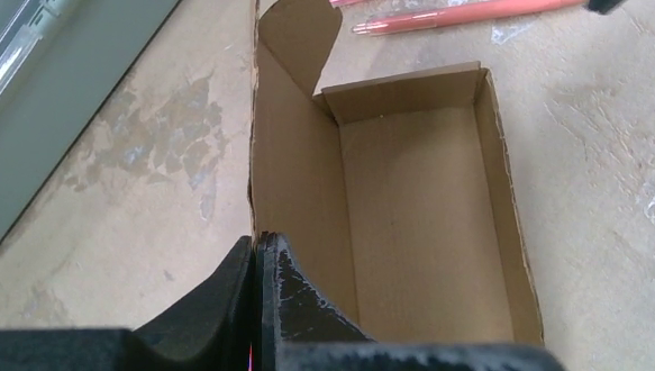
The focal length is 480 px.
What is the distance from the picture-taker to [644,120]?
0.923 ft

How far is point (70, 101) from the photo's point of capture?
37.5 centimetres

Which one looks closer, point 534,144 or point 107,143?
point 534,144

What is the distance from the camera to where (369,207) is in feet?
1.04

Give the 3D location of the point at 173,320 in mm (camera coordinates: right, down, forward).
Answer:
(-27, 24, 84)

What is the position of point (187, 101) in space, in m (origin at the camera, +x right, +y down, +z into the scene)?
(-0.116, -0.069, 0.385)

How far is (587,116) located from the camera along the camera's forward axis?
11.44 inches

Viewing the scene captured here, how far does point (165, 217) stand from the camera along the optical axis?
374 millimetres

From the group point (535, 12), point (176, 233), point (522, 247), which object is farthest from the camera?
point (176, 233)

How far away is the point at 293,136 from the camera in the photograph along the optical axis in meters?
0.22

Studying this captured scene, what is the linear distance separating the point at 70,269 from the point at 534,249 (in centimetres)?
35.7

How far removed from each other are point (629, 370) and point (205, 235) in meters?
0.27

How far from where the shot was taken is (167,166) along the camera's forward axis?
38.1 centimetres

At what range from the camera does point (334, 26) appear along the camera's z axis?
0.25 m

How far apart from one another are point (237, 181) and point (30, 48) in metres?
0.17

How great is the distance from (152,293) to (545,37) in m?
0.33

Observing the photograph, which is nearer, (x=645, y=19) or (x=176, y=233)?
(x=645, y=19)

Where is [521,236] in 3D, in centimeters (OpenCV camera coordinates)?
(10.2, 2.7, 26.5)

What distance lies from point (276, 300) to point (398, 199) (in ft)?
0.74

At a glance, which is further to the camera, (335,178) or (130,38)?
(130,38)

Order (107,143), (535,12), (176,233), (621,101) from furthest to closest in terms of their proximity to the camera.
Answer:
(107,143)
(176,233)
(535,12)
(621,101)

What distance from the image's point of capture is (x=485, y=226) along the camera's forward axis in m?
0.30

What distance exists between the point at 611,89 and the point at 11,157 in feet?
1.40
